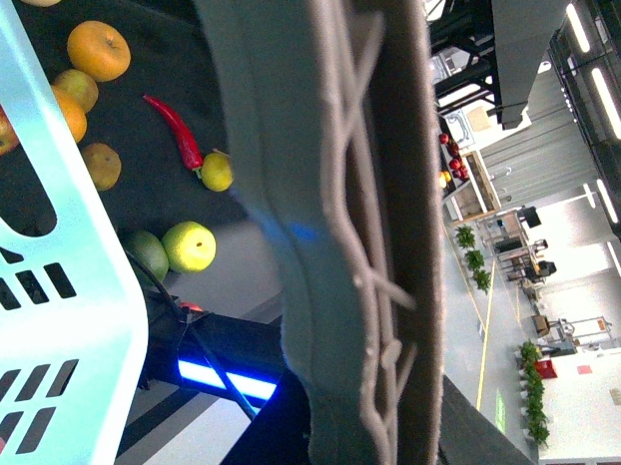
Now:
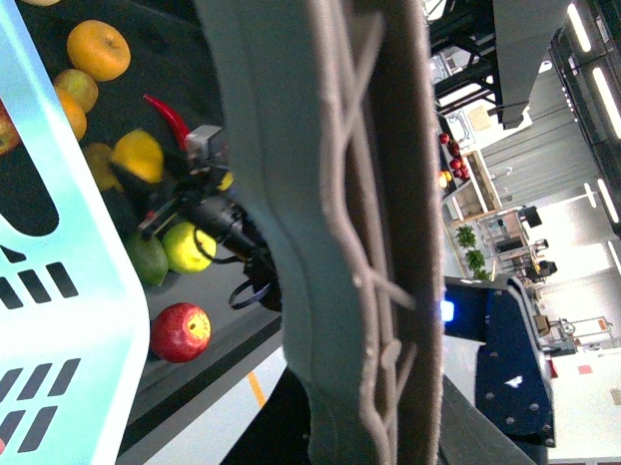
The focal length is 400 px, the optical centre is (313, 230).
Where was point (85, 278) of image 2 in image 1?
[83, 279]
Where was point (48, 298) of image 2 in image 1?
[46, 299]
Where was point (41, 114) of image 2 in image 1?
[39, 115]
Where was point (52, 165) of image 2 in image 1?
[54, 164]
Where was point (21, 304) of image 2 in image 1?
[19, 305]
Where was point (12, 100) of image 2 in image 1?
[10, 102]
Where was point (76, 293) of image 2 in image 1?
[74, 294]
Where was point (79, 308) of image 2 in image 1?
[77, 309]
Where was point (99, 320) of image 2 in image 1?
[100, 318]
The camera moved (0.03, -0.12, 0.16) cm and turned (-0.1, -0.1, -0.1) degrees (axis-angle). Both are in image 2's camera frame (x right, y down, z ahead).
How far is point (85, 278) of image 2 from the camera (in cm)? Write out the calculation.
Match in image 1: (83, 279)
Lens distortion: small
Corrected for the turn = (83, 279) rotated by (0.1, 0.1, 0.1) degrees = (84, 278)
Parallax in x = 84 - 85 = -1 px, too small to triangulate
Depth ≈ 22.4 cm
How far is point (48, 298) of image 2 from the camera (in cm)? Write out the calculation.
Match in image 1: (46, 299)
Lens distortion: small
Corrected for the turn = (46, 299) rotated by (0.1, 0.1, 0.1) degrees = (47, 298)
Parallax in x = 47 - 48 = -1 px, too small to triangulate
Depth ≈ 22.6 cm
